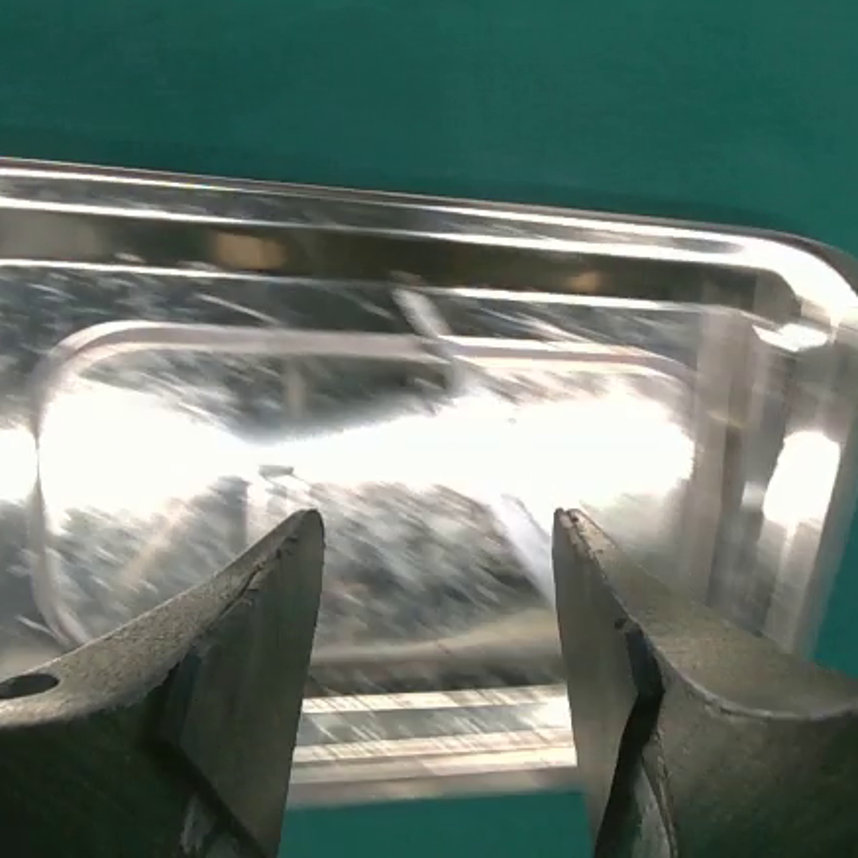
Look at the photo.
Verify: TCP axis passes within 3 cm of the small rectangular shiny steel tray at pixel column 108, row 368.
No

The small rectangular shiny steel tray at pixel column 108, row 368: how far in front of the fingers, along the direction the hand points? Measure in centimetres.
4.3 cm

